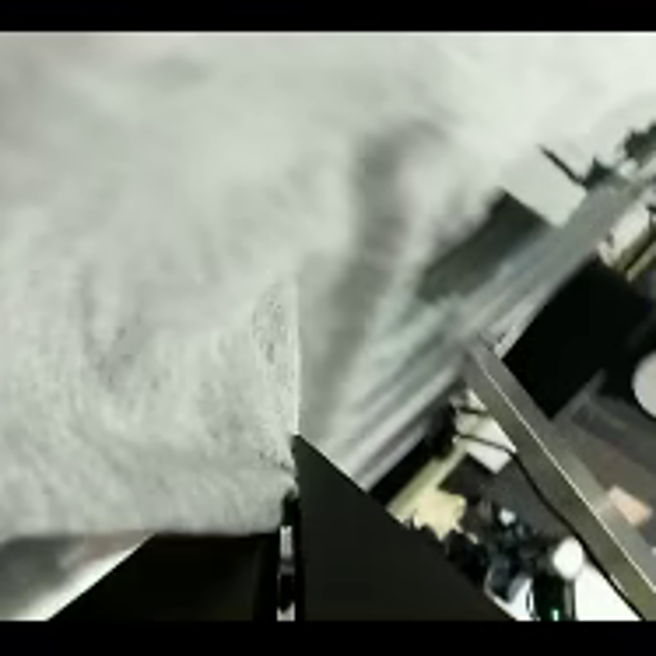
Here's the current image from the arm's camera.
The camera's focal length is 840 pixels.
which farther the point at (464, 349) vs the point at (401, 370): The point at (464, 349)
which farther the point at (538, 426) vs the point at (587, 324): The point at (587, 324)
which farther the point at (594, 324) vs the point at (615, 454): The point at (615, 454)
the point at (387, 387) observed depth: 18 inches
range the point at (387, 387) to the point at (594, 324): 10 inches
